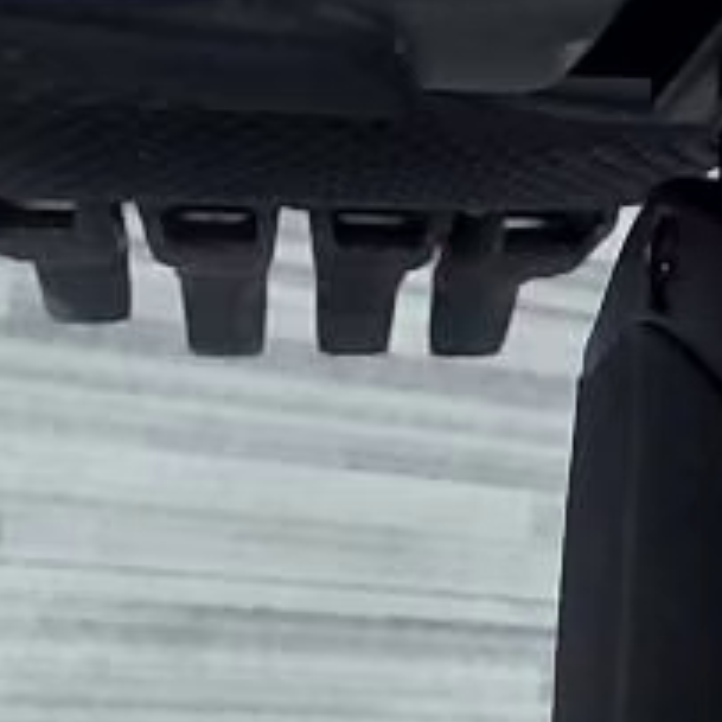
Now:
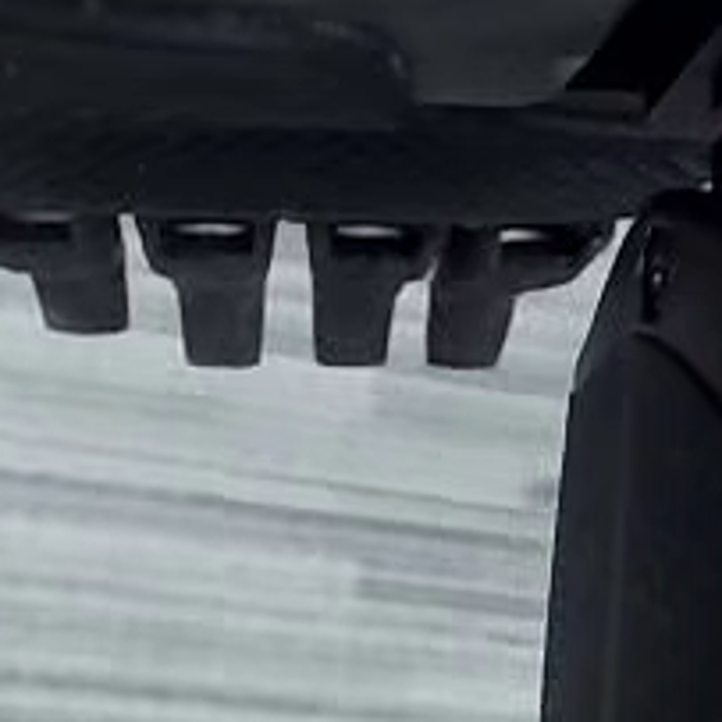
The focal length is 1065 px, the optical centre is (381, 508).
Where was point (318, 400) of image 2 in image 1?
[484, 520]
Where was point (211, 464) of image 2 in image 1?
[408, 587]
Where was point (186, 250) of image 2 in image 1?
on the gripper
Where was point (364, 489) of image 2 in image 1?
[538, 599]
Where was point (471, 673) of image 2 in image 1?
out of view
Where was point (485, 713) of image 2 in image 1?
out of view
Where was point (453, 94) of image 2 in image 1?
on the gripper
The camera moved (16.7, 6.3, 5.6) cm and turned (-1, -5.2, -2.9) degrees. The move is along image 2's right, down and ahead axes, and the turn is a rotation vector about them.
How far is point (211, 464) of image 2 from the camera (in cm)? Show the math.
In image 1: (408, 587)
Lens distortion: small
Without the rotation = (408, 587) rotated by (1, 5.2, 2.9) degrees = (501, 572)
Disparity in x = 501 - 211 = 290 px
Pixels from centre = 501 - 381 = 120 px
Depth = (focal length × move right - pixels from centre × move ahead) / disparity = (1065 × 16.7 - 120 × 5.6) / 290 = (17785.5 - 672) / 290 = 17113.5 / 290 = 59.0 cm
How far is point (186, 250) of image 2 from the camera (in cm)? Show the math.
In image 1: it moves with the camera, so can't triangulate
Depth ≈ 12.1 cm
